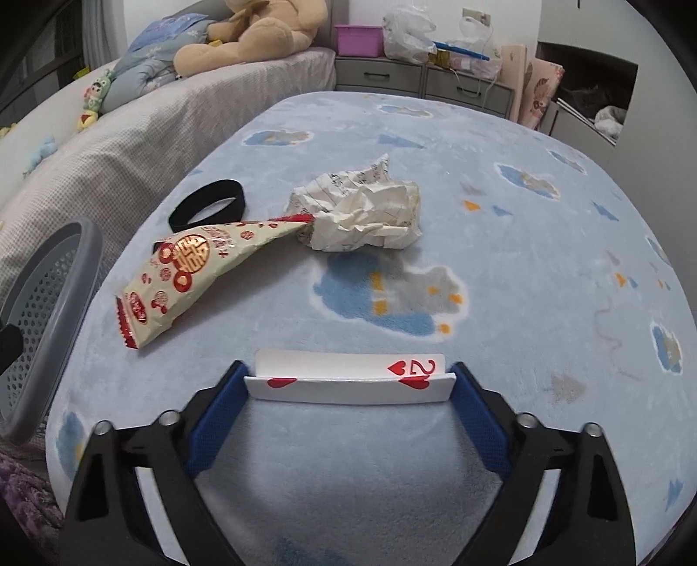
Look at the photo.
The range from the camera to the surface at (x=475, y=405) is 8.3 cm.
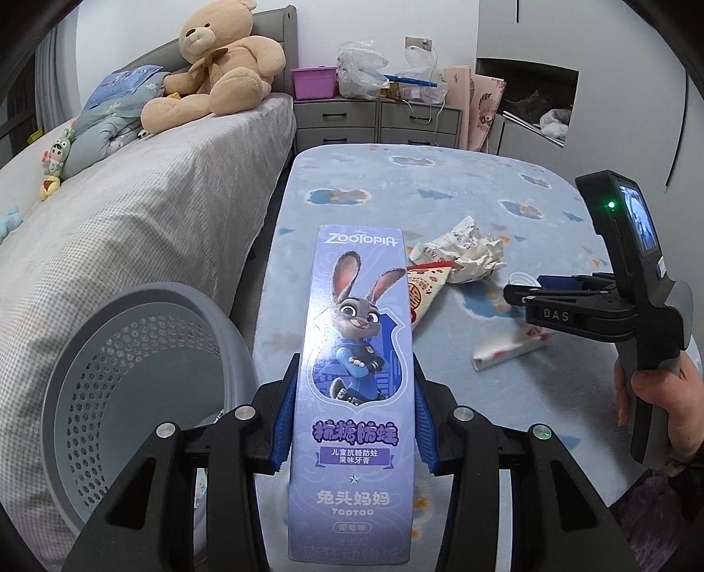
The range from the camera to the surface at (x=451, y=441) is 6.8 cm.
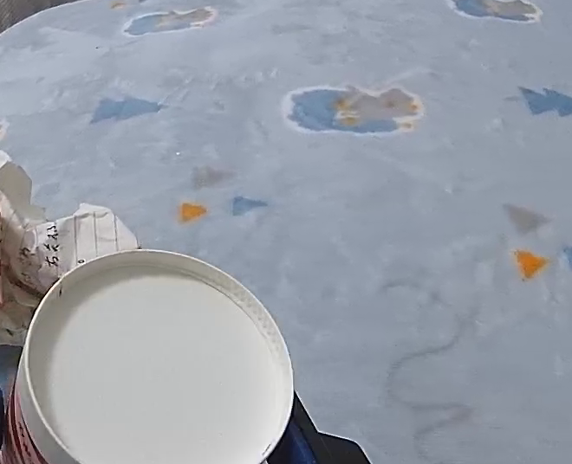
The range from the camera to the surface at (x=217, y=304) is 10.3 cm.
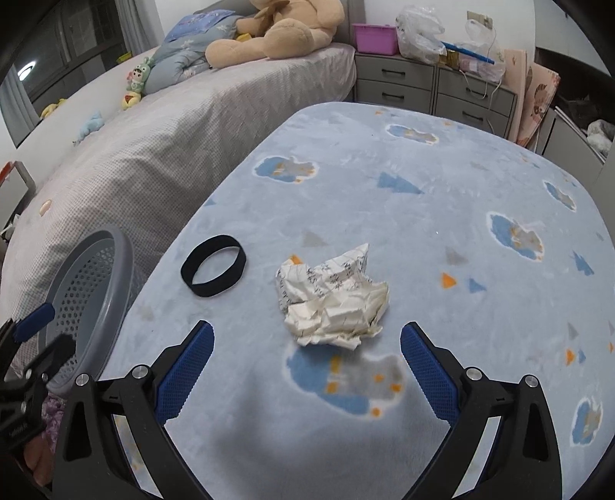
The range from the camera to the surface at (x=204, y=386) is 14.7 cm.
